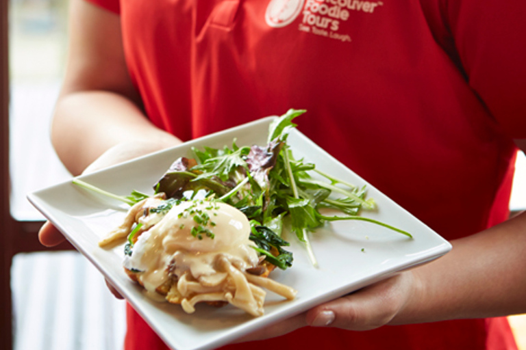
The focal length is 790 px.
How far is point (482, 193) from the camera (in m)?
0.644
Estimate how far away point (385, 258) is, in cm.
53.2
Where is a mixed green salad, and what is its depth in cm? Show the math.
Pixel: (262, 191)
Endpoints: (73, 180), (410, 235)
Size in pixels = sqrt((410 - 73)**2 + (235 - 180)**2) = 341 px
Actual size ~ 26.0 cm
Depth = focal length * actual size / size in pixels = 790 * 26.0 / 341 = 60.2 cm
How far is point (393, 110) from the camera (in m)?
0.612
